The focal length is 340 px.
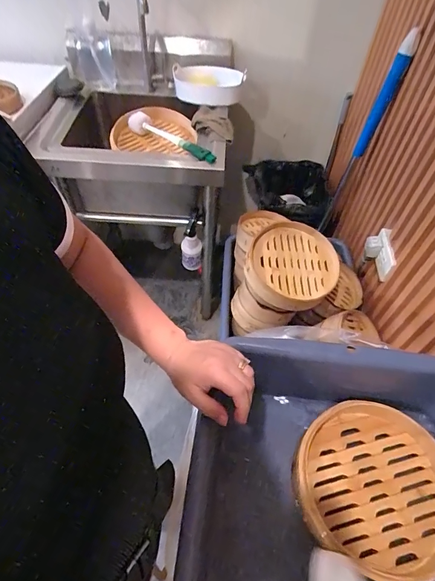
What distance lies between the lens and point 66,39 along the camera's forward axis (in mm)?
1008

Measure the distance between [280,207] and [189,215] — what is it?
1.231ft

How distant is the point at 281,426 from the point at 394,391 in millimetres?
169

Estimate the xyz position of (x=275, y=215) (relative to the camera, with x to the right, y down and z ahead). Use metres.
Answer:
(0.158, -0.206, 0.942)

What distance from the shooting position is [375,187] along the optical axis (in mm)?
987

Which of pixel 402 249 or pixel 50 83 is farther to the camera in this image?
pixel 50 83

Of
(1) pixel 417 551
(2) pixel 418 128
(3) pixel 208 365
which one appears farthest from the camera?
(2) pixel 418 128

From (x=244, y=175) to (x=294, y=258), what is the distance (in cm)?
60.2

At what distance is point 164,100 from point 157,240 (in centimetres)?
50.6

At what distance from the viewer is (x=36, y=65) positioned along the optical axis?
1.055 metres

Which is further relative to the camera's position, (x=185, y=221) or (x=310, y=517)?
(x=185, y=221)

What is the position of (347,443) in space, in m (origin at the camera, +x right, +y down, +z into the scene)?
(0.187, 0.219, 0.495)

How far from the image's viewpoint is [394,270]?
0.800m

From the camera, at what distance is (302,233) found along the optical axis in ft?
2.668

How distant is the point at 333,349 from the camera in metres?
0.452

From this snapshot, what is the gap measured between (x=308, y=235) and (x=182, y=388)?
0.542 metres

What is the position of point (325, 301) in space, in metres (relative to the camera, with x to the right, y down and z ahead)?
(0.250, 0.026, 0.796)

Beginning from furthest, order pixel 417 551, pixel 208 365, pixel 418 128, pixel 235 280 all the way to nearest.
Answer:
pixel 235 280 → pixel 418 128 → pixel 417 551 → pixel 208 365

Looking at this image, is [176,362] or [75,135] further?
[75,135]

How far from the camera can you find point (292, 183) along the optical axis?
135.3 centimetres

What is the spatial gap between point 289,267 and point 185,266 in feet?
1.654

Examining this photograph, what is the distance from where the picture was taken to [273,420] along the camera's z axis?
0.530 metres

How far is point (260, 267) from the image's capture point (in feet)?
2.464
